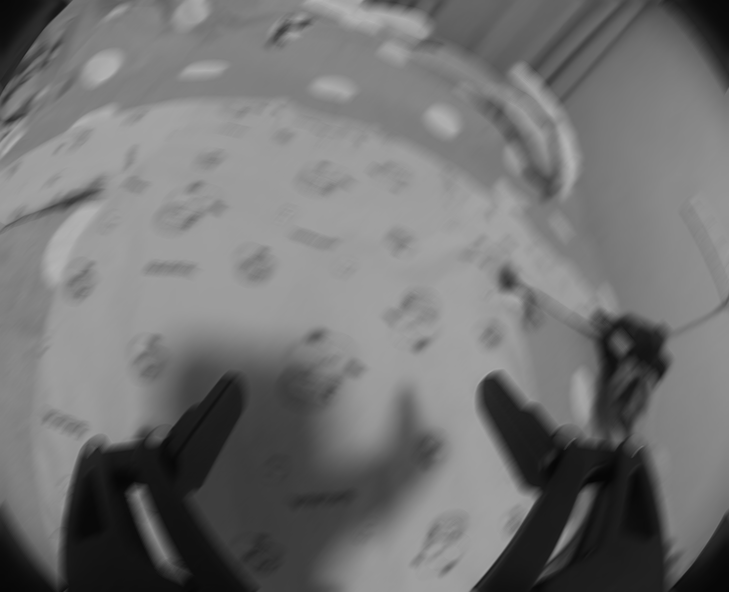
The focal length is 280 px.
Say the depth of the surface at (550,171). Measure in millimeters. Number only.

440

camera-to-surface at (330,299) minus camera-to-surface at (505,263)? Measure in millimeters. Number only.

-99

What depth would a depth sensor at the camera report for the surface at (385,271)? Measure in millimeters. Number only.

200

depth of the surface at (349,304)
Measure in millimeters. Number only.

175

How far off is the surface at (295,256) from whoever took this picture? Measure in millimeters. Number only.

175

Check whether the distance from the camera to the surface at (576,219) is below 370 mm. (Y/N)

N.

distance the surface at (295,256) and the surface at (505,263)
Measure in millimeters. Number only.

218

